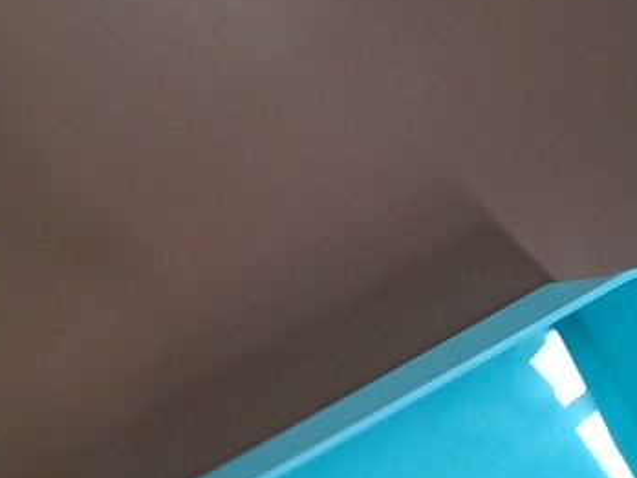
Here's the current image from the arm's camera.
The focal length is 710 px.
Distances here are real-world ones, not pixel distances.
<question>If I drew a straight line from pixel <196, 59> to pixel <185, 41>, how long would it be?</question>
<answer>1.2 cm</answer>
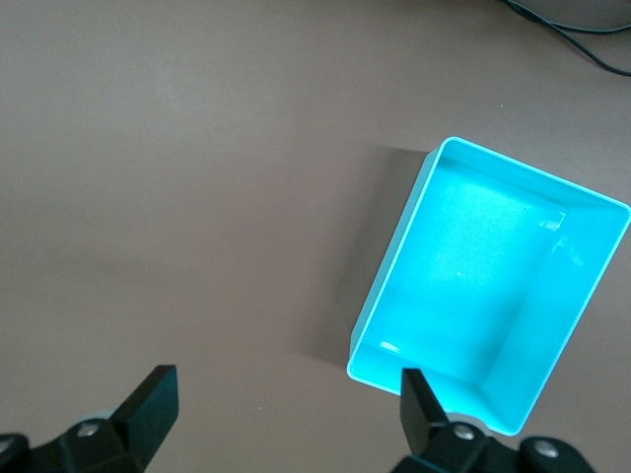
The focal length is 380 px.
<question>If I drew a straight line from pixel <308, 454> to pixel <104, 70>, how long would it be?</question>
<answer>66.3 cm</answer>
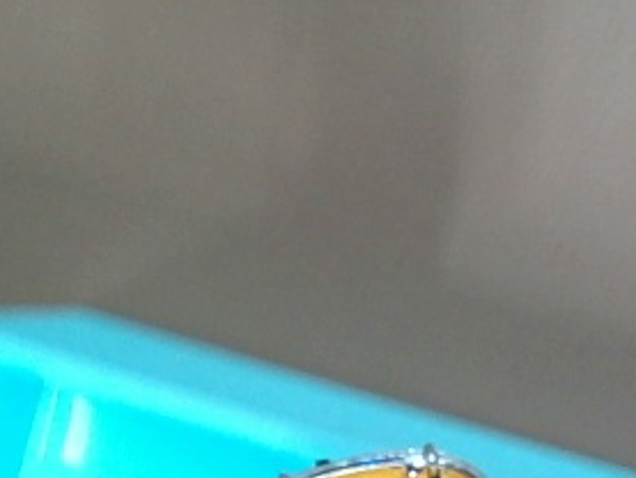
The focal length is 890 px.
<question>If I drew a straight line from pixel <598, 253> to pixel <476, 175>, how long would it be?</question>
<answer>5.1 cm</answer>
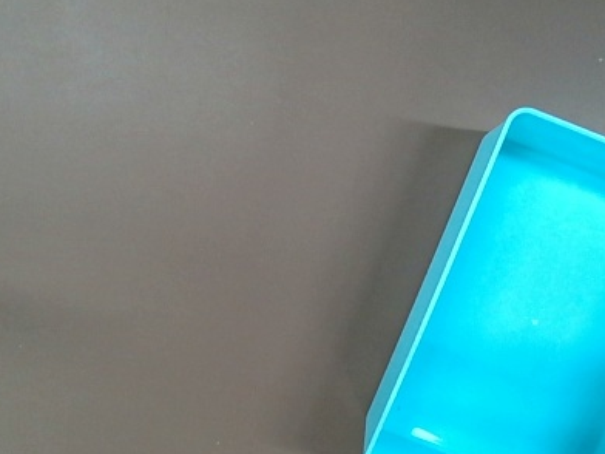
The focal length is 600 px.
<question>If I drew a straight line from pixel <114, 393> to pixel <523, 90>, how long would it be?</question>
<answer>48.2 cm</answer>
